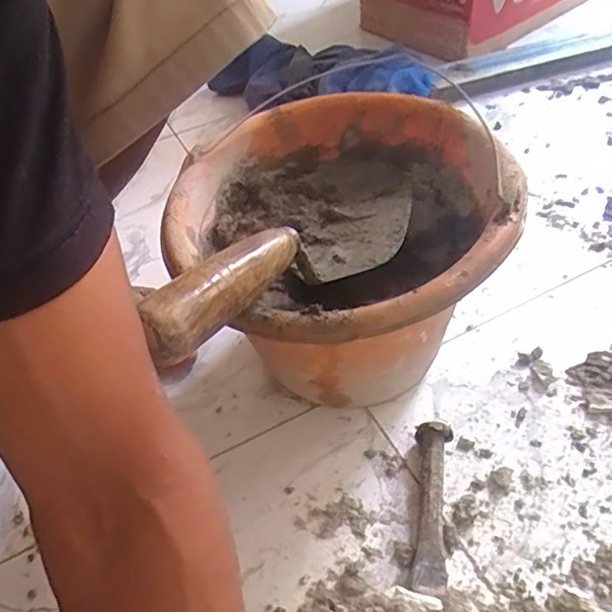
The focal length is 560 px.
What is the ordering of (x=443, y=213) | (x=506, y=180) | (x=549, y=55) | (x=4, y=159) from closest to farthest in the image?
1. (x=4, y=159)
2. (x=506, y=180)
3. (x=443, y=213)
4. (x=549, y=55)

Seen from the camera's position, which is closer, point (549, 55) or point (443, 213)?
point (443, 213)

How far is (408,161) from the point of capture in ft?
1.518

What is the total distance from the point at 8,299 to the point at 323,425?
31.1 cm

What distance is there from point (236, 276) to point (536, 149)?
1.701 ft

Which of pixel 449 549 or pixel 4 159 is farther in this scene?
pixel 449 549

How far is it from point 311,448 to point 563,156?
43.8 centimetres

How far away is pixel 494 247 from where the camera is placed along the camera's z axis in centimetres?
32.0

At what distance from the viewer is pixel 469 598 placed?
35.7 centimetres

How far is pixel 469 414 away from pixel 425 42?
0.632 metres

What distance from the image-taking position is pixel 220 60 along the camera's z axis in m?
0.240

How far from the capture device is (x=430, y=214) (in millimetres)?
440

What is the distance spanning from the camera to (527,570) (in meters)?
0.363

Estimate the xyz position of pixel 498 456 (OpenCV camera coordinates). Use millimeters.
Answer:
(144, 113, 417)

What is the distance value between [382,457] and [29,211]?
12.68 inches

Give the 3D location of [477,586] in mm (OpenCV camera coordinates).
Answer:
(111, 182, 361)

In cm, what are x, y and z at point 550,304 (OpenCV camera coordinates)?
(22.3, -0.1, 50.6)

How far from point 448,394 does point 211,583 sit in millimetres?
287

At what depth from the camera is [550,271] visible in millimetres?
526

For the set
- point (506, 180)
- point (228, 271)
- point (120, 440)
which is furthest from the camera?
point (506, 180)

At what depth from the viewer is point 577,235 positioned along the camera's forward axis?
1.821 feet

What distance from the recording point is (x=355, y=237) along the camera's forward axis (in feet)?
1.344

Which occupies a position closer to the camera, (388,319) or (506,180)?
(388,319)
